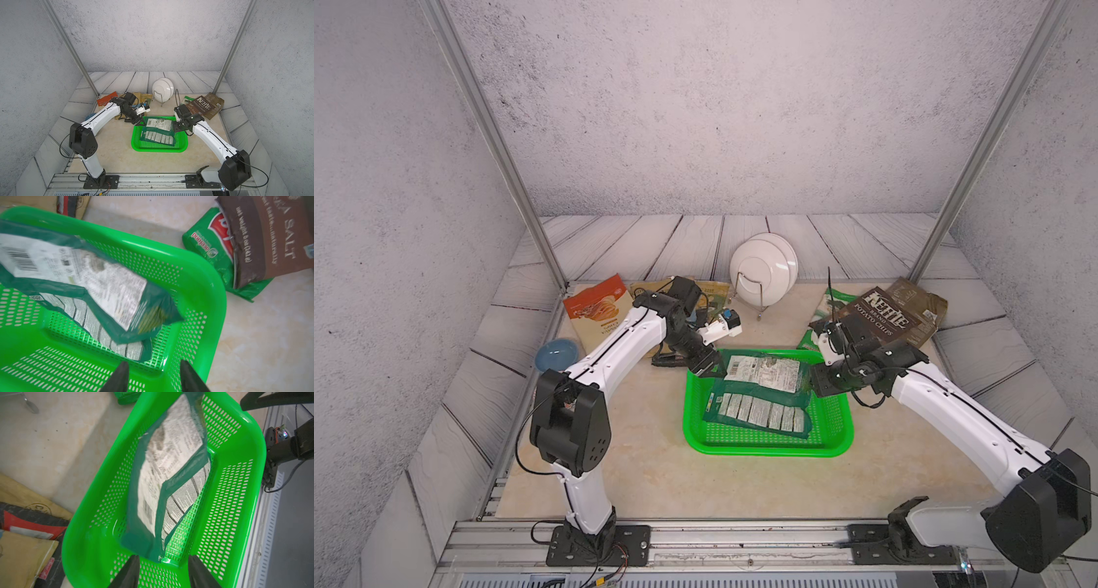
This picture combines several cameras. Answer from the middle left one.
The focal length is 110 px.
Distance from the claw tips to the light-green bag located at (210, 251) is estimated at 20.7 centimeters.
